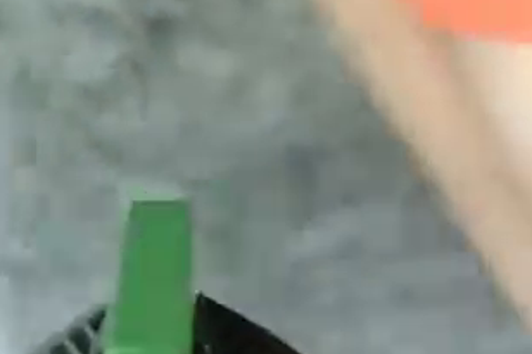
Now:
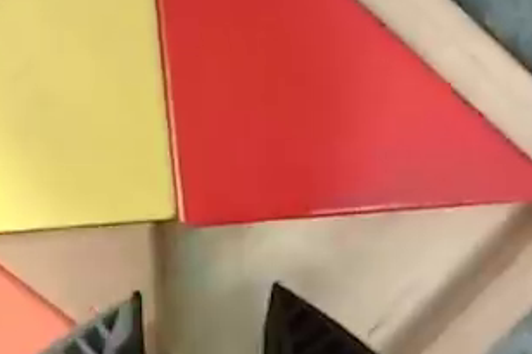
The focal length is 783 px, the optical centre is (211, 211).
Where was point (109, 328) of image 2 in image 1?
on the gripper
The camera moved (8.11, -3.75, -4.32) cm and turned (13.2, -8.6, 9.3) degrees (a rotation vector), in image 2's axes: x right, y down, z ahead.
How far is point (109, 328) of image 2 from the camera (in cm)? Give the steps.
Same point in image 1: it moves with the camera, so can't triangulate
Depth by eye ≈ 11.7 cm
